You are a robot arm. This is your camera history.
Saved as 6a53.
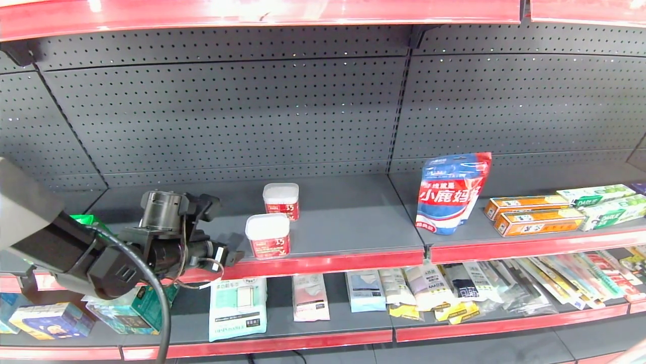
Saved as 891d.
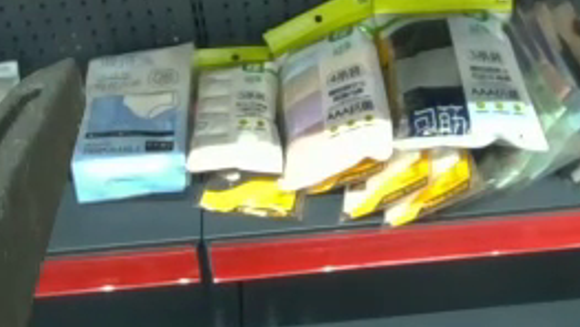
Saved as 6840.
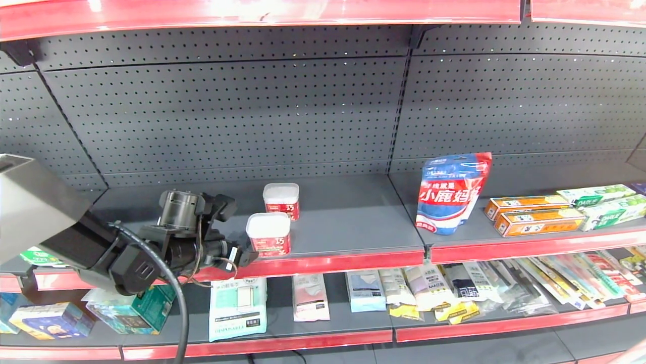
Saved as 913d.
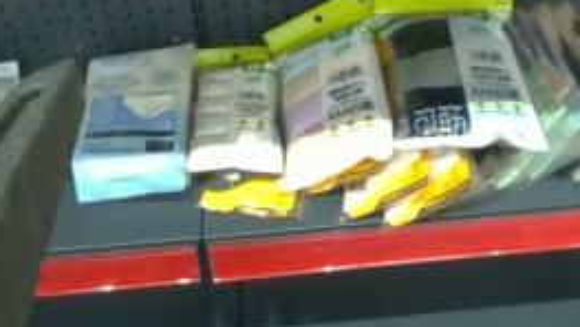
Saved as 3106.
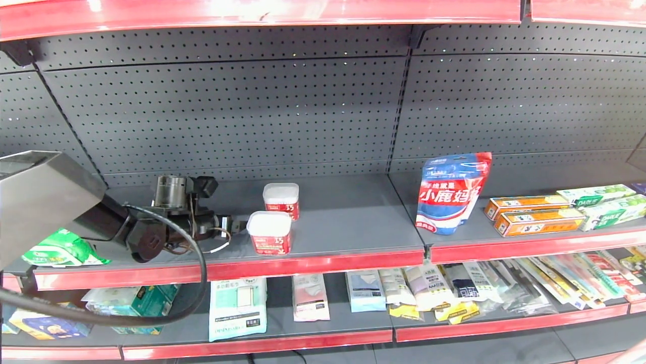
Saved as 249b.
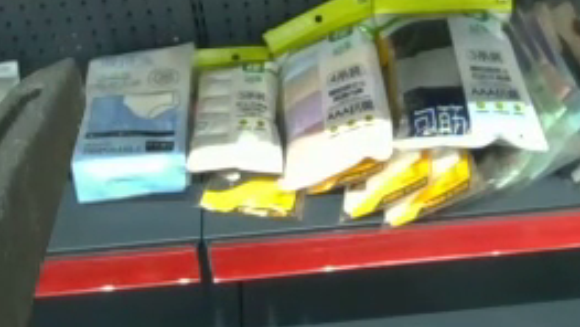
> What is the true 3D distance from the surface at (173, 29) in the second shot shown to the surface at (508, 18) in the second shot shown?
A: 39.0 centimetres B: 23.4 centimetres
A
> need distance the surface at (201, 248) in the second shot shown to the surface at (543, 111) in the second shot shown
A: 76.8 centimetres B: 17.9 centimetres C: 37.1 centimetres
C
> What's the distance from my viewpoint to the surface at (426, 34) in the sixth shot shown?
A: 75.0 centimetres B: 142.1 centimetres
A
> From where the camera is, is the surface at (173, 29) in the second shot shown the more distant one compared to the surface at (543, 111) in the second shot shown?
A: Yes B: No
A
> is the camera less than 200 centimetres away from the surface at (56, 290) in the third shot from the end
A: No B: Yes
B
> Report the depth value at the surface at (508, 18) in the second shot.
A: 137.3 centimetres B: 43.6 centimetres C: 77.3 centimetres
C
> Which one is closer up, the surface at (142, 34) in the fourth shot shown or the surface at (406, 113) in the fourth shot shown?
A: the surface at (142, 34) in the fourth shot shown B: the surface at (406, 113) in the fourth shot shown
B
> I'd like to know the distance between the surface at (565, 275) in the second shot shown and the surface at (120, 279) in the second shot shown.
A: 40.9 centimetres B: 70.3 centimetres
B
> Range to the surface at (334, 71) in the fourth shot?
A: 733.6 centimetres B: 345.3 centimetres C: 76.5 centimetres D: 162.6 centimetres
C
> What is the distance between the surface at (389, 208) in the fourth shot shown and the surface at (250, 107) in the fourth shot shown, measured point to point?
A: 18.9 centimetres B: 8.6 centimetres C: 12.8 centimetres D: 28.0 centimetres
A
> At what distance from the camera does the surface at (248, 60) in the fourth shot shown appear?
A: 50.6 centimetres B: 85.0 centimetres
B
